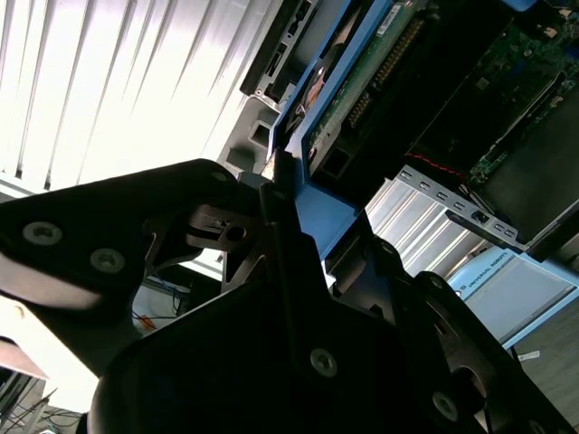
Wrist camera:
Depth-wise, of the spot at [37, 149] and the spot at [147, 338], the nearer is the spot at [147, 338].
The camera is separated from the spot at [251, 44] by 42.4 cm.
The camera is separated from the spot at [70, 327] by 6.8 cm.
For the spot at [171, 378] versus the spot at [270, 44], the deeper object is the spot at [270, 44].
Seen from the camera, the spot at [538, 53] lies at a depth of 41.0 cm.
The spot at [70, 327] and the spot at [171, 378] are 2.5 cm apart.
